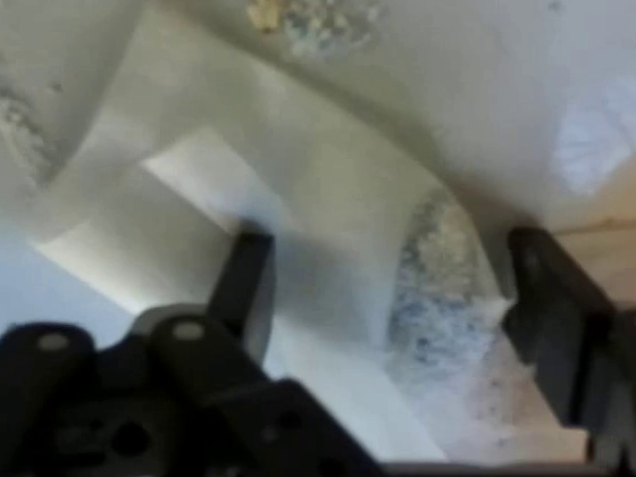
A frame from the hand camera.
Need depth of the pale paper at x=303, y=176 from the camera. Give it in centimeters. 15.7 cm, roughly.
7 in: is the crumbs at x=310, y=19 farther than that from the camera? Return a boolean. false
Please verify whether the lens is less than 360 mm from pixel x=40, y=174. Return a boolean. true
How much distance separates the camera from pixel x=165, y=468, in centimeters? Its depth is about 11.9 cm.
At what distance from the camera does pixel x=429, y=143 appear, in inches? It's 6.3 in away.
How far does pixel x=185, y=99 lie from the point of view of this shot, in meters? It's roughly 0.146 m from the lens.
